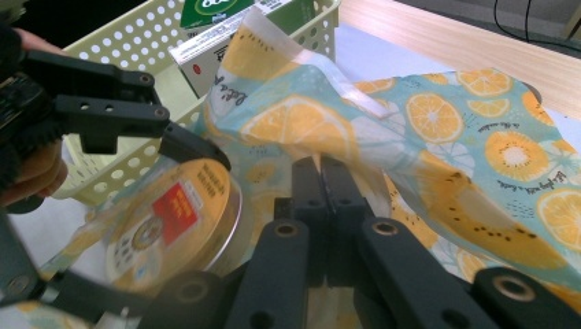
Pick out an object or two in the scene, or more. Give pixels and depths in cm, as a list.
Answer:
- tin (170,221): 13.3 cm
- bag (440,137): 24.5 cm

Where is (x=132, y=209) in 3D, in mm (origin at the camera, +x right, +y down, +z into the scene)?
(-81, 23, 151)

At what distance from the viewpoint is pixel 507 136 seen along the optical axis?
23.7 cm

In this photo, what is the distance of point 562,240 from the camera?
190 mm

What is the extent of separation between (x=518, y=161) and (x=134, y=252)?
0.268 m

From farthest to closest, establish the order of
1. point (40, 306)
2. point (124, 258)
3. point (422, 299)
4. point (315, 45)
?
1. point (315, 45)
2. point (124, 258)
3. point (40, 306)
4. point (422, 299)

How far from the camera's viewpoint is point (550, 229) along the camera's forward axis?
0.640ft

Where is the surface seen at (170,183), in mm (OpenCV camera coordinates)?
(-60, 10, 150)

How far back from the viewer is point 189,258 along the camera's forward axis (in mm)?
112

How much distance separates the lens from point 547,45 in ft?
3.705

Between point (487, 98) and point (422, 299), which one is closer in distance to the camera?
point (422, 299)

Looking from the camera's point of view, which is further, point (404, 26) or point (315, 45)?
point (404, 26)

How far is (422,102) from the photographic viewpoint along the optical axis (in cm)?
26.3

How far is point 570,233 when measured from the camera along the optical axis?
0.191 metres

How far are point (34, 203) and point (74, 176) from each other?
0.210ft

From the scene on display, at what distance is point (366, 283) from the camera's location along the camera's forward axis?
69mm

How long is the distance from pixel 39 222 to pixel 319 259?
353mm
